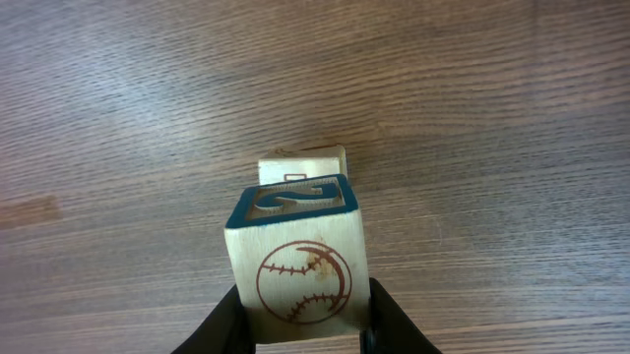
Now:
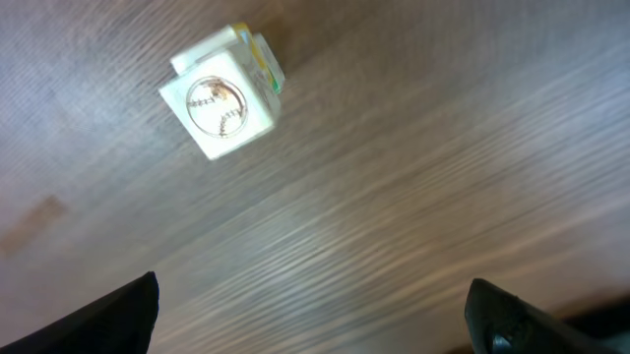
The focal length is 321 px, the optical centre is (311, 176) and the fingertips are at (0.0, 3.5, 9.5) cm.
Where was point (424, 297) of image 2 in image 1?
out of view
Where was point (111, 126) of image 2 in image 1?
[151, 161]
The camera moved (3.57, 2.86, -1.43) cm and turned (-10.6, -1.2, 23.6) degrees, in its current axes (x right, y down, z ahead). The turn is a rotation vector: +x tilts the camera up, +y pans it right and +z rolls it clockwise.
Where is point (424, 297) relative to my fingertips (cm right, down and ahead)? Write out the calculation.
Same point in image 1: out of view, so can't triangulate
Depth ≈ 28.1 cm
Right of the camera ≈ 10.0 cm
Down from the camera ≈ 10.7 cm
From the fingertips = (right, down, depth) - fingertips = (10.0, 10.7, 28.1) - (0.0, 3.5, 9.5) = (10.0, 7.2, 18.6) cm
Would closing now pinch that exact spot? no
